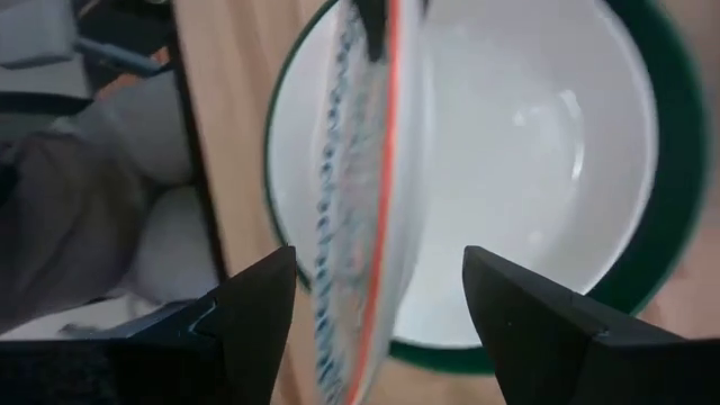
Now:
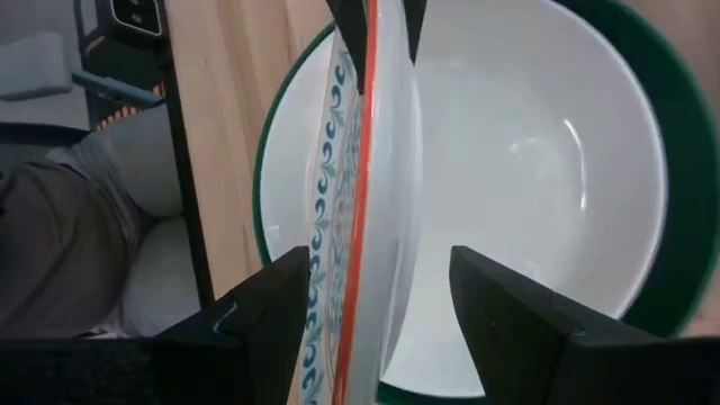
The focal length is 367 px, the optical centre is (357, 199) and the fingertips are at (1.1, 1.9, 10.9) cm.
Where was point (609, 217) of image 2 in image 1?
[599, 186]
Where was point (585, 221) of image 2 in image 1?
[577, 187]
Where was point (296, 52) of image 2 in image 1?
[302, 19]
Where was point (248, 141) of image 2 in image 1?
[255, 109]
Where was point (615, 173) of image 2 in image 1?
[607, 145]
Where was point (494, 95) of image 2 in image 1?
[496, 65]
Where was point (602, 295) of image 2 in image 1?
[590, 256]
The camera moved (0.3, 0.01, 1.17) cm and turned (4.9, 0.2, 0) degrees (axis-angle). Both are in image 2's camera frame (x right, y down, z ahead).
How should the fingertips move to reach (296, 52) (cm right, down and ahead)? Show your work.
Match in image 1: (302, 19)
Lens distortion: small
Without the rotation = (302, 19) rotated by (-4.9, -0.2, 0) degrees = (303, 56)
Parallax in x = 303 - 296 = 7 px, too small to triangulate
Estimated depth ~ 28.5 cm
Right of the camera = (x - centre x) * depth / focal length = (296 - 357) * 28.5 / 367 = -4.7 cm
Down from the camera = (y - centre y) * depth / focal length = (52 - 199) * 28.5 / 367 = -11.4 cm
From the fingertips = (right, down, depth) - fingertips = (-4.7, -11.4, 28.5) - (1.1, 1.9, 10.9) = (-5.8, -13.3, 17.6) cm
Would closing now pinch that exact spot? no
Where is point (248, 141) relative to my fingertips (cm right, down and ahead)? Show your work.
Match in image 1: (255, 109)
Lens distortion: small
Without the rotation = (255, 109) rotated by (-4.9, -0.2, 0) degrees = (255, 142)
Parallax in x = 255 - 248 = 7 px, too small to triangulate
Estimated depth ~ 30.9 cm
Right of the camera = (x - centre x) * depth / focal length = (248 - 357) * 30.9 / 367 = -9.2 cm
Down from the camera = (y - centre y) * depth / focal length = (141 - 199) * 30.9 / 367 = -4.9 cm
From the fingertips = (right, down, depth) - fingertips = (-9.2, -4.9, 30.9) - (1.1, 1.9, 10.9) = (-10.3, -6.8, 20.0) cm
Would closing now pinch that exact spot? no
